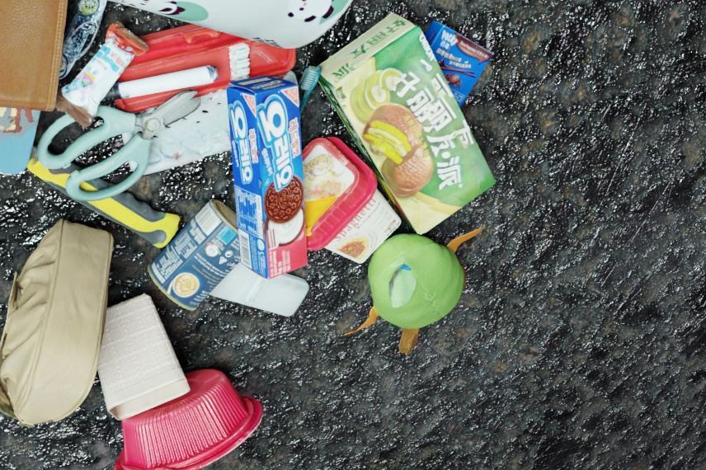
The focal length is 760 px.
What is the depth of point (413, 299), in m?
0.935
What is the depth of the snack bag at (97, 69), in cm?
71.3
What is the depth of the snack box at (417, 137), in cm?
85.9
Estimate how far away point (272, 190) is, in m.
0.768
